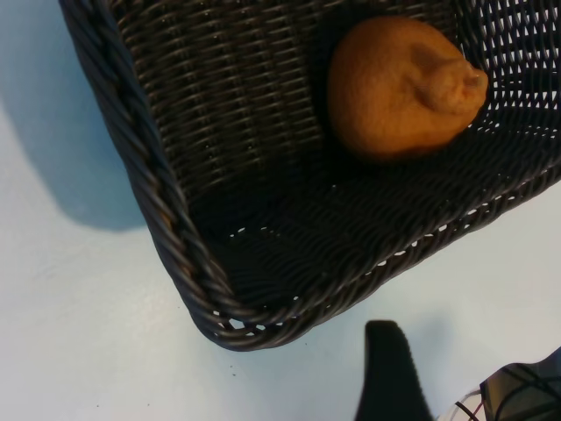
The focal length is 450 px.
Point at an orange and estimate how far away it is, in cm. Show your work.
Pixel: (400, 88)
Edges: (340, 40), (449, 140)
Apparent size = √((449 - 340)² + (140 - 40)²) = 148 px
True size ≈ 6.3 cm
Depth = focal length · true size / apparent size = 450 · 6.3 / 148 = 19.2 cm
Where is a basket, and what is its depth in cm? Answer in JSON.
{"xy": [131, 140], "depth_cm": 12.4}
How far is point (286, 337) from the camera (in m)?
0.144
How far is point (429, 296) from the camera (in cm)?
25.7
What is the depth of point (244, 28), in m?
0.174
